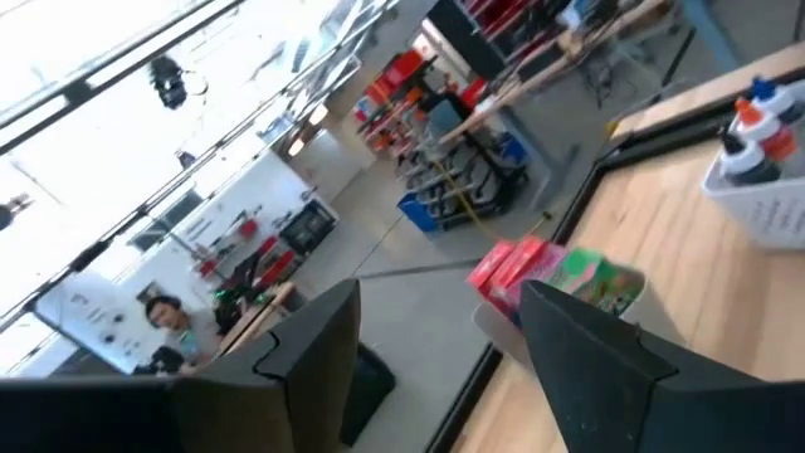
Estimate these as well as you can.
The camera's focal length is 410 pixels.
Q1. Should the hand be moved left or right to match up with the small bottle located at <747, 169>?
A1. Right

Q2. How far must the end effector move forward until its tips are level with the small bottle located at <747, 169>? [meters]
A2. 0.257 meters

